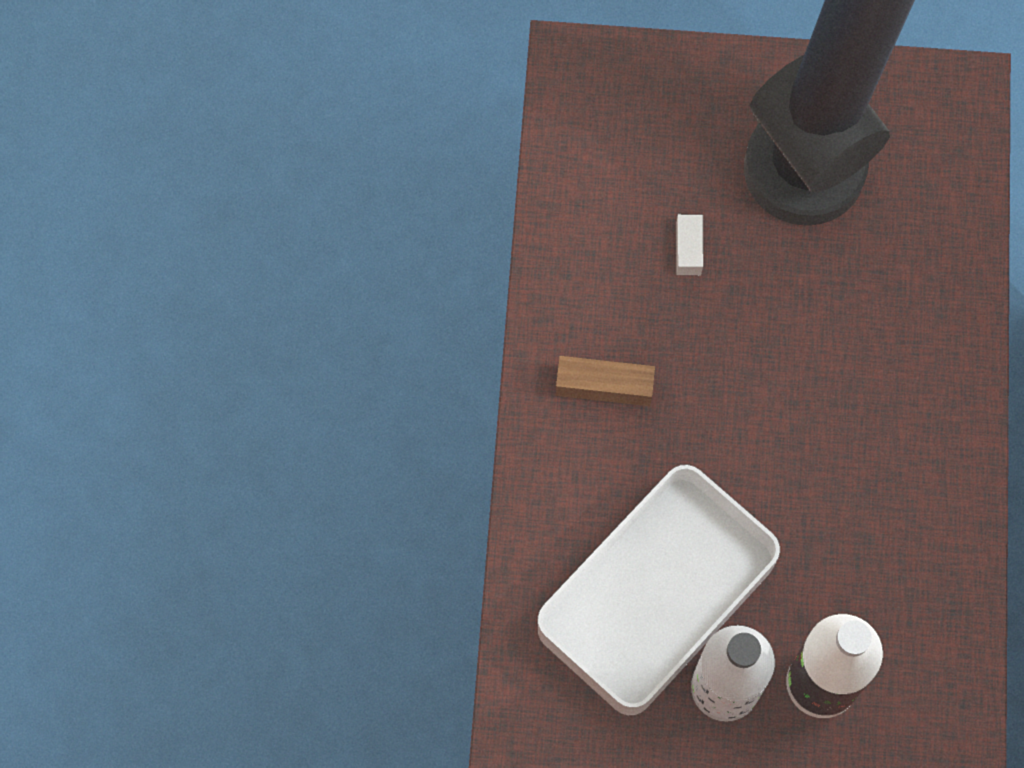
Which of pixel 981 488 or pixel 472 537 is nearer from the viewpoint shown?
pixel 981 488

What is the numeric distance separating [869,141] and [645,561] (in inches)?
18.46

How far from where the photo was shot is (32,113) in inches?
126.62

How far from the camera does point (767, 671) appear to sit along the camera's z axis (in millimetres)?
2022

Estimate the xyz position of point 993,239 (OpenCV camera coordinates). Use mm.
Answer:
(501, -150, 2307)

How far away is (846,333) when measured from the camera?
2.273 metres

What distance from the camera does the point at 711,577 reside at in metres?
2.189

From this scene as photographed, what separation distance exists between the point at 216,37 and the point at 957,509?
4.932ft

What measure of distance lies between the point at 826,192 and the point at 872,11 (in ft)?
1.201

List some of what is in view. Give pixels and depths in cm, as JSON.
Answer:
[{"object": "block", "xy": [605, 381], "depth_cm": 222.3}]

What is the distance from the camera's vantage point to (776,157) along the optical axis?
2.276 m

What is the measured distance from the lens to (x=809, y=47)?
6.830 ft

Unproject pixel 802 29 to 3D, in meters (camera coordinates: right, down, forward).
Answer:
(0.428, -0.522, 3.262)

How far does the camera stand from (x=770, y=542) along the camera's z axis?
2.173 meters

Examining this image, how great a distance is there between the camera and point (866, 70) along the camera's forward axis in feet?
6.702

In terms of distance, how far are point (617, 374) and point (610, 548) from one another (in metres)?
0.175

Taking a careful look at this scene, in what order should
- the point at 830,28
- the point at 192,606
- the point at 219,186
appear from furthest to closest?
the point at 219,186 > the point at 192,606 > the point at 830,28

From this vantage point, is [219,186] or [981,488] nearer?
[981,488]
